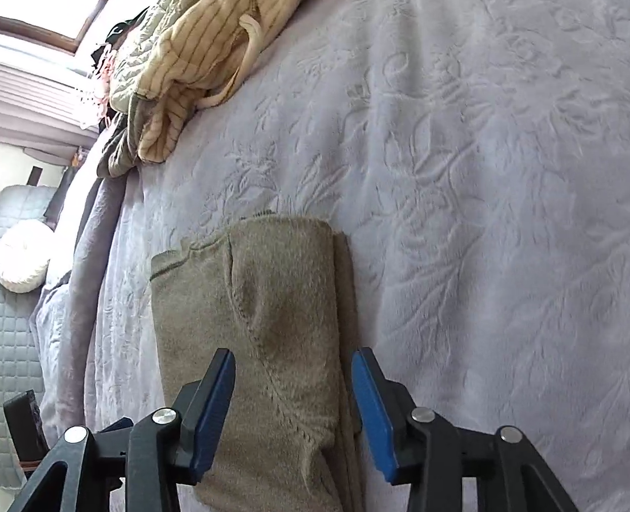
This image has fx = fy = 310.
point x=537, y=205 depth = 0.14 metres
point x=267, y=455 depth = 0.21 metres
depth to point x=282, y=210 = 0.28 metres
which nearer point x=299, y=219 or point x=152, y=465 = Point x=152, y=465
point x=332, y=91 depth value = 0.26 metres
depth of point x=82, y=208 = 1.01 metres
